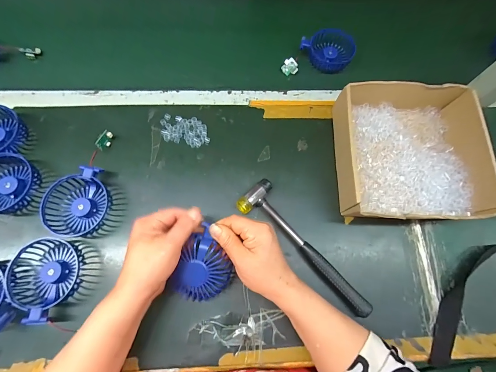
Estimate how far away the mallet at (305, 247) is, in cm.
36.8
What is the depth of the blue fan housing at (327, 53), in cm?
50.9
